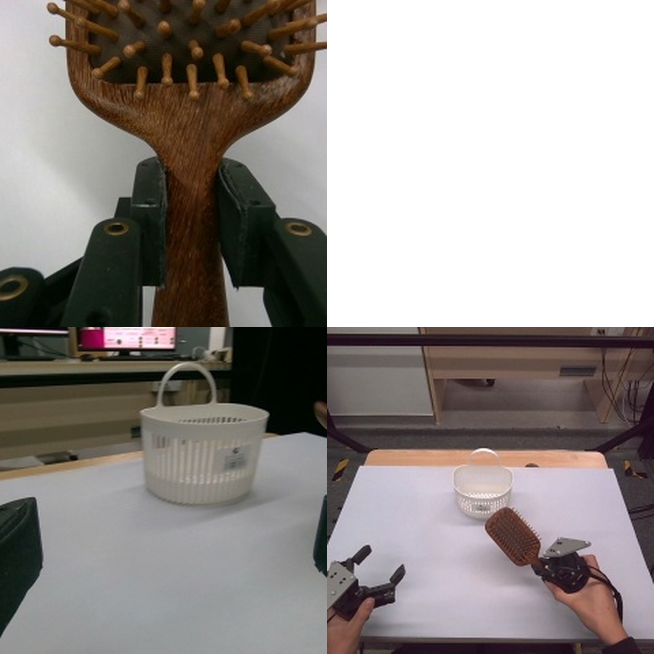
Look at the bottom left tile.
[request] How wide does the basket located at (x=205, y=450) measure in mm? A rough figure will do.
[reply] 144 mm, roughly.
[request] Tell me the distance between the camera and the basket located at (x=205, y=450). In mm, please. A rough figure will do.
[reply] Close to 322 mm.
